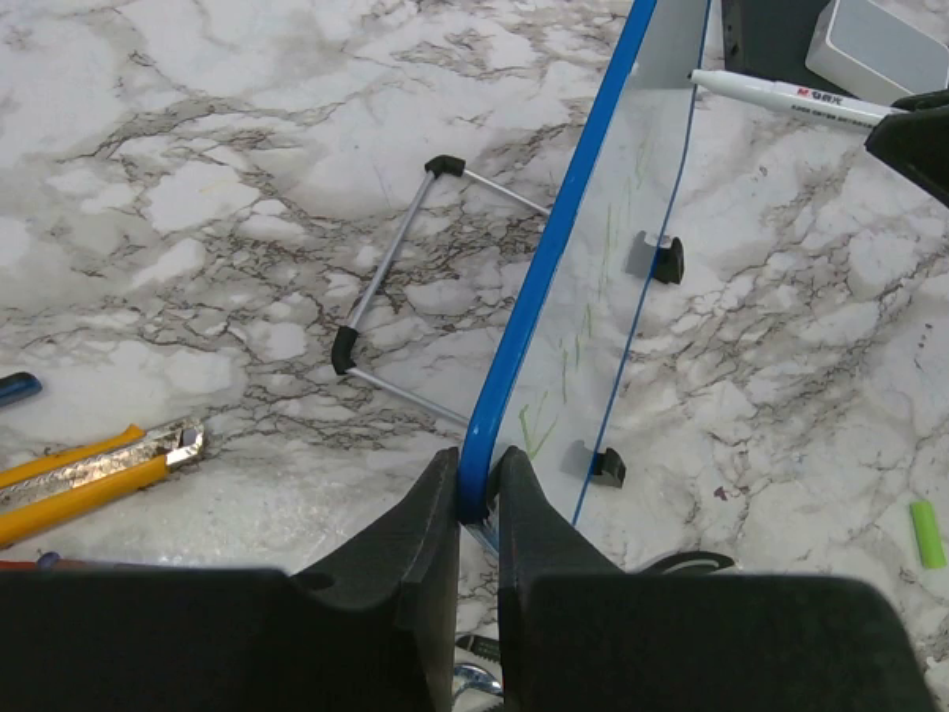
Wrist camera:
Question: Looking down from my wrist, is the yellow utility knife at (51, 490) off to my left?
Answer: yes

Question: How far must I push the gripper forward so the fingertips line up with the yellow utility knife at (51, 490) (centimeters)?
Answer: 6.1 centimeters

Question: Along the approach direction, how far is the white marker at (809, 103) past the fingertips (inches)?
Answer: 5.2 inches

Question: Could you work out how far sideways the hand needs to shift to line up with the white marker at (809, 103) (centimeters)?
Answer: 11.1 centimeters to the right

